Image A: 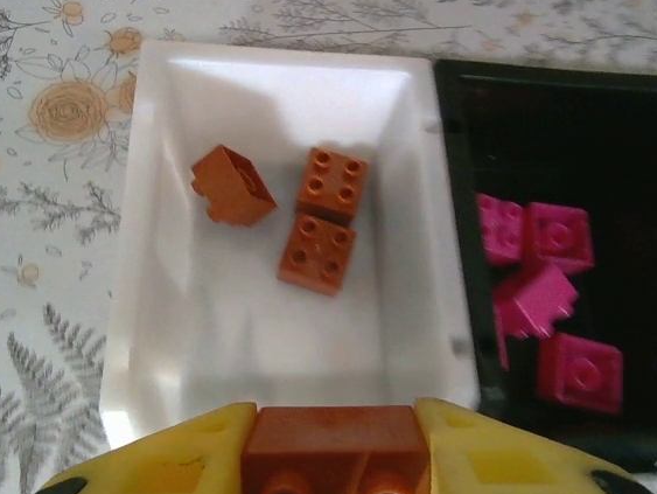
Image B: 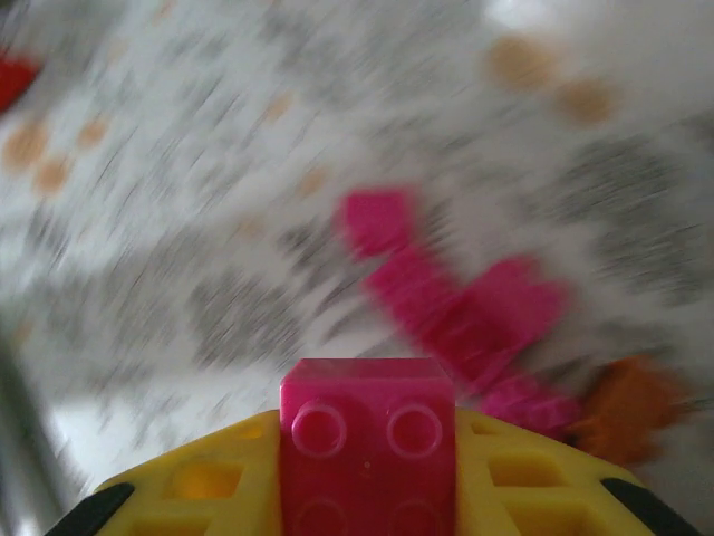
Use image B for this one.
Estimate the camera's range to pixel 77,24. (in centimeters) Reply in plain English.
That's 32.7cm.
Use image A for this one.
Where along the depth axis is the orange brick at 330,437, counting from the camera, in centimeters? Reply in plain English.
Close to 7.6cm.
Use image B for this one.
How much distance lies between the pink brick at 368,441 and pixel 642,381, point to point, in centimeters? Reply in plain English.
Looks like 12.4cm.
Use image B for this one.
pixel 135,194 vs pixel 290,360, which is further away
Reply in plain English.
Pixel 135,194 is further away.
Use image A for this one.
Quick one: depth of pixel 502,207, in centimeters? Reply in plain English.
It's about 24.1cm away.
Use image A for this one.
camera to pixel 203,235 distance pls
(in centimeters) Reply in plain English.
23.6cm or so.
